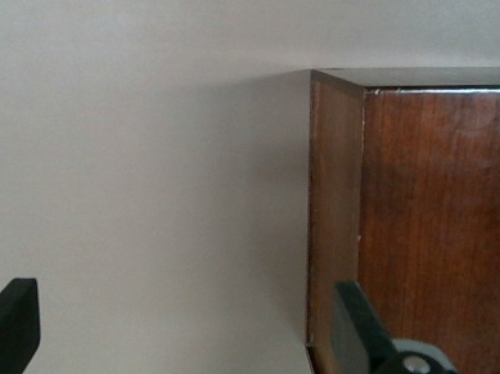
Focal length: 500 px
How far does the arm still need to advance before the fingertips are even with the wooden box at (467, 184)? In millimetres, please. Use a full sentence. The forward offset of the wooden box at (467, 184) from the gripper's fingertips along the approach axis is 205 millimetres.
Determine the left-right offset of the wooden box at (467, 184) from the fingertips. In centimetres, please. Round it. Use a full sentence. Measured left/right from the fingertips, the wooden box at (467, 184) sits 20 centimetres right.
